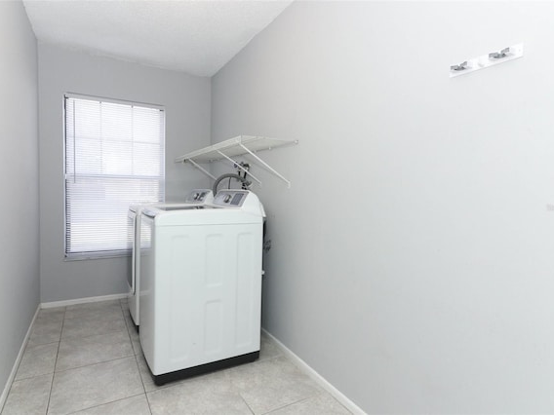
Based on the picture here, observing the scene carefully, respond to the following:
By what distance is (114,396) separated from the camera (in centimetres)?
195

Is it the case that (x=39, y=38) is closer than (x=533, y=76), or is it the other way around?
(x=533, y=76)

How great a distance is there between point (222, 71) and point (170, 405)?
127 inches

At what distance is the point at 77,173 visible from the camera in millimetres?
3424

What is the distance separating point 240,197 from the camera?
8.04ft

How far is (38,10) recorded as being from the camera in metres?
2.57

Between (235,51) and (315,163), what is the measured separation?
179 centimetres

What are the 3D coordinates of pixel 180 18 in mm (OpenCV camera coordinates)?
(-771, -1520, 2615)

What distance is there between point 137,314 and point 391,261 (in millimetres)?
2070

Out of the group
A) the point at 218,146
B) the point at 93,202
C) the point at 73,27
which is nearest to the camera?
the point at 218,146

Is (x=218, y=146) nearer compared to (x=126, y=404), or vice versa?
(x=126, y=404)

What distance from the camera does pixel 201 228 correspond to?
212 cm

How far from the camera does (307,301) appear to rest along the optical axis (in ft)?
7.56

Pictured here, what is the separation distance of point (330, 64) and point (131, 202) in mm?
2687

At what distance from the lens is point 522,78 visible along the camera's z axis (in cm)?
116

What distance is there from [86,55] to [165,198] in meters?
1.69

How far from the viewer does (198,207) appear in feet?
9.76

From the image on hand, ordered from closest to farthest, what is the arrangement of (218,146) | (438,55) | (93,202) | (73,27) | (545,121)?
(545,121) < (438,55) < (218,146) < (73,27) < (93,202)

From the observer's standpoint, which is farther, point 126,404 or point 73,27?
point 73,27

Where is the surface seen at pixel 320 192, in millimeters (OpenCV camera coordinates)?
(281, -99, 2148)

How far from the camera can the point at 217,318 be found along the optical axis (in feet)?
7.33

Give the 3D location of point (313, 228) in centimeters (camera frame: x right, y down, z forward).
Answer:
(25, 14, 223)

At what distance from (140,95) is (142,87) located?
102 millimetres
